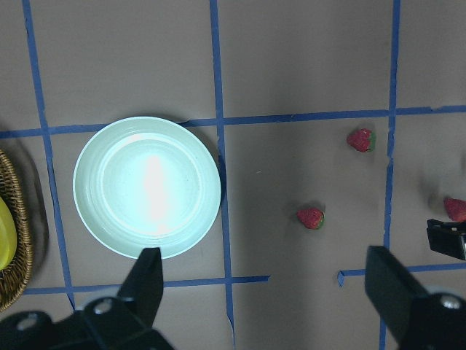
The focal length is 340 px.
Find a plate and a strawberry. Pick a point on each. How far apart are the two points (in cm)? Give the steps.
Plate: pixel (146, 180), depth ≈ 47.3 cm
Strawberry: pixel (361, 138), depth ≈ 44.9 cm
Offset across the image ≈ 29.5 cm
Depth offset = 47.3 - 44.9 = 2.4 cm
Straight-line distance = √(offset across the image² + depth offset²) = √(29.5² + 2.4²) = 29.6 cm
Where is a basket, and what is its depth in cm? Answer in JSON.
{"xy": [15, 276], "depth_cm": 47.7}
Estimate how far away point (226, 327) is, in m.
0.528
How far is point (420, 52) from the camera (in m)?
0.456
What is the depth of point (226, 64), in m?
0.451
